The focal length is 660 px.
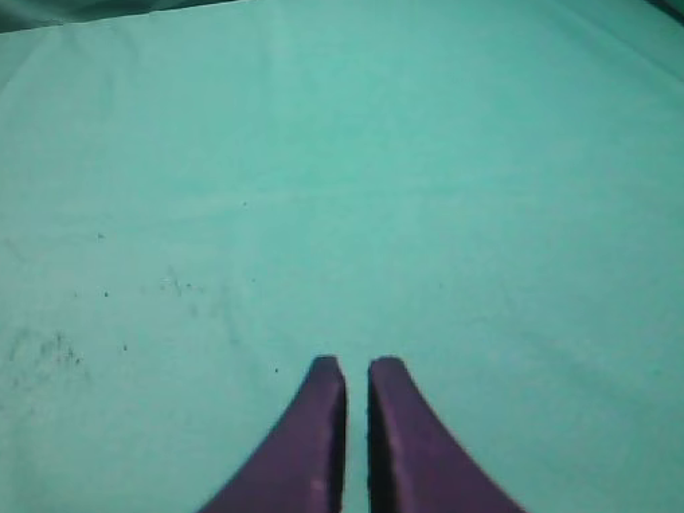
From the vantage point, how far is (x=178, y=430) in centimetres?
28.9

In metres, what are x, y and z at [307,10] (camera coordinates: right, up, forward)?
(-0.034, 0.241, 0.631)

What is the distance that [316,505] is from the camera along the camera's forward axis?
0.241 ft

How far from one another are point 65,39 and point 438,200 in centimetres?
46.5

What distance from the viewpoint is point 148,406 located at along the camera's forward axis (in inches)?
11.85

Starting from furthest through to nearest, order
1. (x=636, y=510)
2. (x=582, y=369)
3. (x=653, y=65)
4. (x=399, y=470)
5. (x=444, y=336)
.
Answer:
(x=653, y=65) > (x=444, y=336) > (x=582, y=369) > (x=636, y=510) > (x=399, y=470)

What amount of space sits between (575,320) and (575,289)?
0.065 feet

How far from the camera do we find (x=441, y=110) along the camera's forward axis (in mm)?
457

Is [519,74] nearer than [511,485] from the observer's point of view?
No

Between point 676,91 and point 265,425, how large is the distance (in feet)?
1.134

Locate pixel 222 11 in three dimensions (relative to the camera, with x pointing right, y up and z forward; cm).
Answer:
(-12.1, 24.8, 65.7)

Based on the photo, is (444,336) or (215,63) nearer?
(444,336)

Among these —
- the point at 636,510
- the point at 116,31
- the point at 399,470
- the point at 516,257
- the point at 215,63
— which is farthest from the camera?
the point at 116,31

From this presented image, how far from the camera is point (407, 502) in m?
0.074

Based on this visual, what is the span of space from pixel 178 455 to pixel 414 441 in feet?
0.706

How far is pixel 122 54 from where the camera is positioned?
0.607 m

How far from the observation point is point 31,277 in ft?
1.247

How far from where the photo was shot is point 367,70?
519mm

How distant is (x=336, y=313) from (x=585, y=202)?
0.154 m

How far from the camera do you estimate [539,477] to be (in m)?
0.251

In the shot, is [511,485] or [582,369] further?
[582,369]

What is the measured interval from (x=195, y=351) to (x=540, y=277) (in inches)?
6.76

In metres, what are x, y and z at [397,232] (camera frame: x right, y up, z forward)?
(0.031, 0.013, 0.366)
